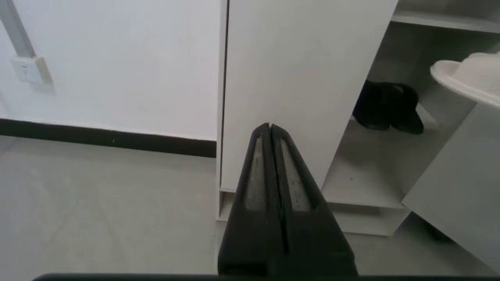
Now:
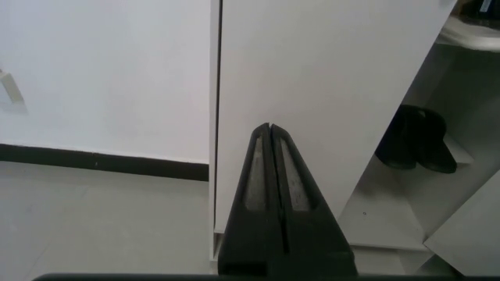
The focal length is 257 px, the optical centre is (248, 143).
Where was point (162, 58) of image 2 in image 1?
[175, 43]
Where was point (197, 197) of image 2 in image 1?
[204, 170]
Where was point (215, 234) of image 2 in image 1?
[221, 192]
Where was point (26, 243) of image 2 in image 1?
[57, 205]
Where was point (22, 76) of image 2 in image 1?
[53, 59]
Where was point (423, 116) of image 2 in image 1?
[401, 92]
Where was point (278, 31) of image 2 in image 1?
[274, 10]
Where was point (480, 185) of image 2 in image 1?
[444, 145]
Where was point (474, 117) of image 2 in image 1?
[440, 90]
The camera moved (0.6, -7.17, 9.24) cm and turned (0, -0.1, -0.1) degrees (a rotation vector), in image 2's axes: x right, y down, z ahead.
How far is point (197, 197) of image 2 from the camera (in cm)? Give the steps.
Same point in image 1: (204, 170)
Lens distortion: small
Without the rotation = (204, 170) rotated by (0, 0.1, 0.1) degrees = (204, 170)
Disparity in y = 170 − 197 = -27 px
Pixels from centre = 170 − 143 = 27 px
Depth = (focal length × move down − pixels from centre × move ahead) / disparity = (257 × (-7.17) − 27 × 9.24) / (-27) = (-1842.69 − 249.48) / (-27) = -2092.17 / (-27) = 77.5 cm
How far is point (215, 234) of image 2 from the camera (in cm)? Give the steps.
Same point in image 1: (221, 192)
Lens distortion: small
Without the rotation = (221, 192) rotated by (0, 0.1, 0.1) degrees = (221, 192)
Disparity in y = 192 − 234 = -42 px
Pixels from centre = 192 − 143 = 49 px
Depth = (focal length × move down − pixels from centre × move ahead) / disparity = (257 × (-7.17) − 49 × 9.24) / (-42) = (-1842.69 − 452.76) / (-42) = -2295.45 / (-42) = 54.7 cm
